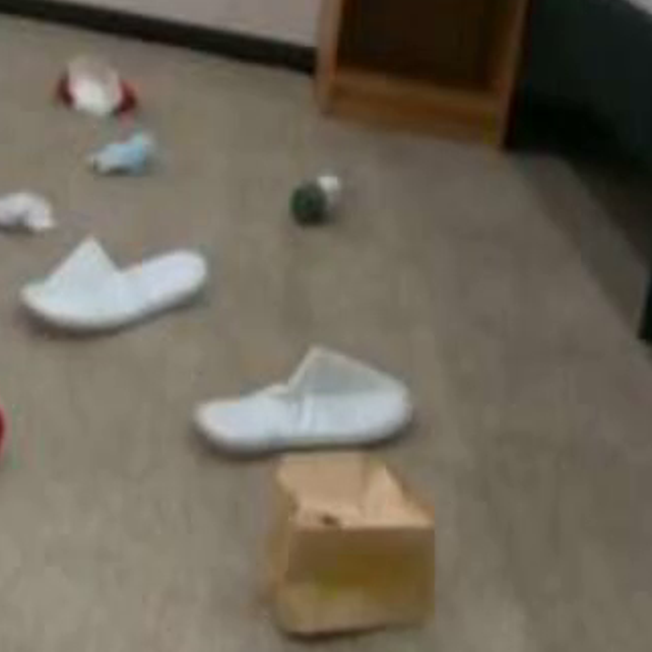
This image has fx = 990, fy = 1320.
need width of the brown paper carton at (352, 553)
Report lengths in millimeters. Approx. 140 mm
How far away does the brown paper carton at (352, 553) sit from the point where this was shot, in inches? Approx. 32.9 in
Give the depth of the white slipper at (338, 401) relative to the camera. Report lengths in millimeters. Approx. 1111 mm
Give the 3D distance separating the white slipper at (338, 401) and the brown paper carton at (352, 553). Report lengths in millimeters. Approx. 283 mm
